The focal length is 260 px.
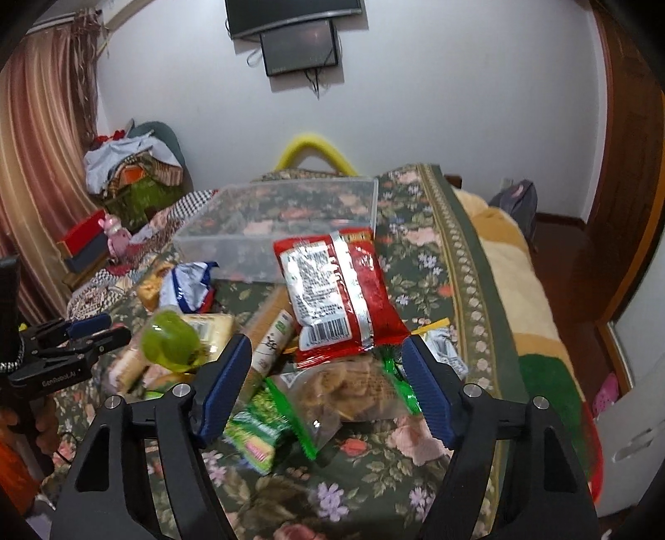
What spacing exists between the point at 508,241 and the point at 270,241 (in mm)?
341

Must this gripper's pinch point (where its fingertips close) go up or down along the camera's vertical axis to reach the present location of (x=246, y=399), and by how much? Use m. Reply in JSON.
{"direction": "down", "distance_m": 0.059}

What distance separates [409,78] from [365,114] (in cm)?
32.8

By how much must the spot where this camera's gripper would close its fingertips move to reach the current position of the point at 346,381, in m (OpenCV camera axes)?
(0.013, 0.035, 0.032)

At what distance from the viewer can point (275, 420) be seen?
0.156m

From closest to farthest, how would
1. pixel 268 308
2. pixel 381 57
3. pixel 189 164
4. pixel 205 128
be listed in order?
pixel 268 308 → pixel 381 57 → pixel 205 128 → pixel 189 164

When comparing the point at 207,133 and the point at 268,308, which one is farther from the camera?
the point at 207,133

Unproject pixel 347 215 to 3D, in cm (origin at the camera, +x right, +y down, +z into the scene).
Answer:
(3.5, -9.3, 39.3)

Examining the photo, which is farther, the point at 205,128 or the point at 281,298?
the point at 205,128

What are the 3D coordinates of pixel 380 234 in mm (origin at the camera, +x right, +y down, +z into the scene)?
(81, -59, 363)

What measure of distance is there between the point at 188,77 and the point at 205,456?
1.832 meters

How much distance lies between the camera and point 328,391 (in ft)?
0.512

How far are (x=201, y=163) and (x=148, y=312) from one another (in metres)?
1.537

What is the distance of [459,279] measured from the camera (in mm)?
266

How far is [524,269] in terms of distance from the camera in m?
0.289

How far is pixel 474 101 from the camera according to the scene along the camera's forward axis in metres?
0.994

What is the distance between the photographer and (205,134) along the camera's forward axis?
1340 mm

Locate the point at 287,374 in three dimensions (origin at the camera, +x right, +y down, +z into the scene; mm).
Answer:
(-27, 70, 171)

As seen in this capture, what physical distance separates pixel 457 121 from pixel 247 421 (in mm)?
1565

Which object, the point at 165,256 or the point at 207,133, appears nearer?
the point at 165,256

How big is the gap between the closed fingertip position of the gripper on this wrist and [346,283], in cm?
7.5

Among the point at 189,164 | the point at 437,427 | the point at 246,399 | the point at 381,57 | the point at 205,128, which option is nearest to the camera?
the point at 437,427

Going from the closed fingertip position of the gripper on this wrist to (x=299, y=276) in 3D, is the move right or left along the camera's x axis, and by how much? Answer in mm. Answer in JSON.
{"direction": "left", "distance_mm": 22}

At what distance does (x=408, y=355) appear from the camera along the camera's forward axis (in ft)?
0.325

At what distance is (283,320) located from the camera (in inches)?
8.44

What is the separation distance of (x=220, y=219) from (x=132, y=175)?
4.412 feet

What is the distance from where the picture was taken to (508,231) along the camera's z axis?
1.095 ft
